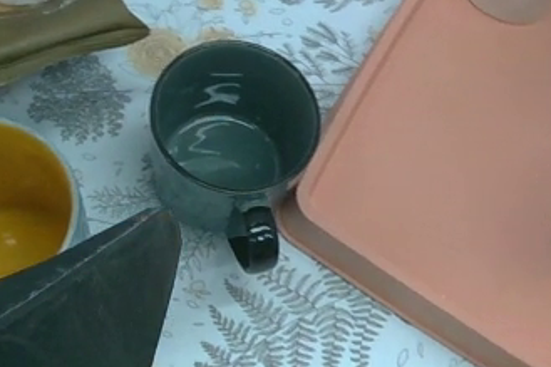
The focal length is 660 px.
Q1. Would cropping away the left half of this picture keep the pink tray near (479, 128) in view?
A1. yes

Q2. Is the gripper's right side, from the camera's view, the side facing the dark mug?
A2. no

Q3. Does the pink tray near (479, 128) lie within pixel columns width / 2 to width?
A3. yes

